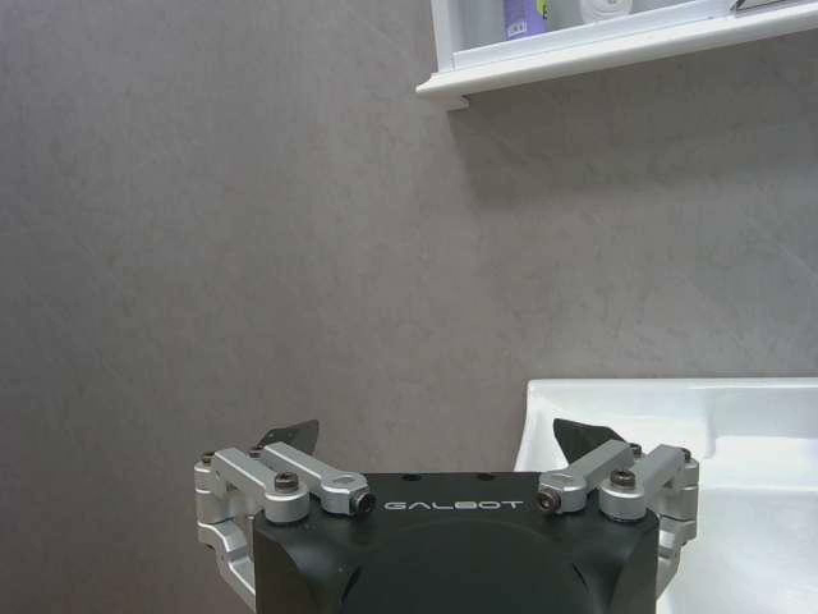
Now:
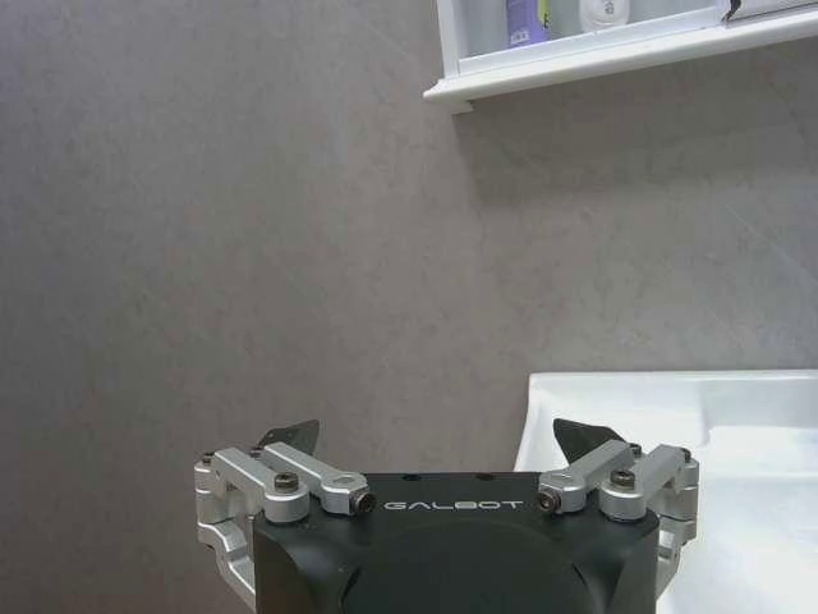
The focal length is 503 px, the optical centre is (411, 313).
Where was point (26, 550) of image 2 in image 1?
[16, 556]
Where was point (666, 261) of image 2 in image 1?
[670, 264]
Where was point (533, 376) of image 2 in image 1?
[532, 383]
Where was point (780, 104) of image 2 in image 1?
[791, 99]
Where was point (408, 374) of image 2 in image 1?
[403, 379]
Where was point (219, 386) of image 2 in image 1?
[209, 391]
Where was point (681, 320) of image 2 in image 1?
[686, 325]
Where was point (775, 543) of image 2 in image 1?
[785, 561]
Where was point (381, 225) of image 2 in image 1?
[374, 226]
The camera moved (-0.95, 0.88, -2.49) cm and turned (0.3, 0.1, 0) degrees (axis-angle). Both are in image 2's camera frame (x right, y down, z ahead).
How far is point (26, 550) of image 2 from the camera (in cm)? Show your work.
Same point in image 1: (16, 556)
Lens distortion: small
With the camera's turn undone = (16, 556) rotated by (-0.3, -0.1, 0) degrees = (14, 560)
Shift in x = 14 - 26 = -12 px
Pixels from centre = 14 - 411 = -397 px
Depth = (focal length * move right - pixels from centre * move ahead) / shift = (503 * (-0.95) - (-397) * (-2.49)) / (-12) = (-477.85 - 988.53) / (-12) = -1466.38 / (-12) = 122.2 cm
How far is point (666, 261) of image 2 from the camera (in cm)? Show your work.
Same point in image 1: (670, 264)
Lens distortion: small
With the camera's turn undone = (670, 264) rotated by (-0.3, -0.1, 0) degrees = (669, 267)
Shift in y = 267 - 261 = 6 px, too small to triangulate
Depth by eye ≈ 62.7 cm
